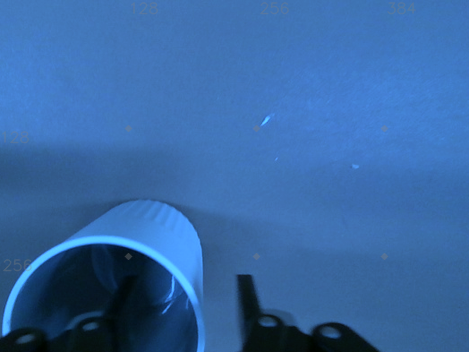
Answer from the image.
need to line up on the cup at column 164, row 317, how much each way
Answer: Left 0.015 m / down 0.030 m
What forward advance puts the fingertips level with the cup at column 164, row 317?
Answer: Approximately 0.029 m
